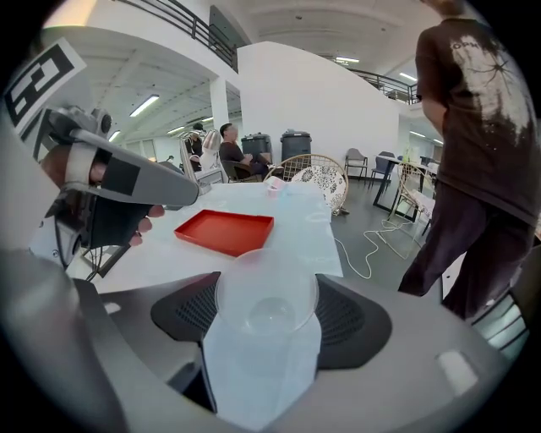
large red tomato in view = no
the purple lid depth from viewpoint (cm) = can't see any purple lid
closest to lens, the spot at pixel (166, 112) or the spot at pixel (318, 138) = spot at pixel (318, 138)
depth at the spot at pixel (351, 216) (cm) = 140
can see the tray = yes
